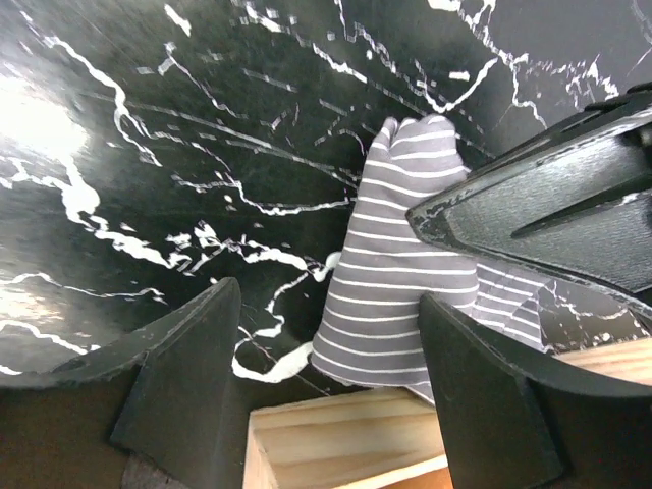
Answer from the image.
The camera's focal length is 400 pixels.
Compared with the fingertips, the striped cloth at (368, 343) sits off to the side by 0.017 m right.
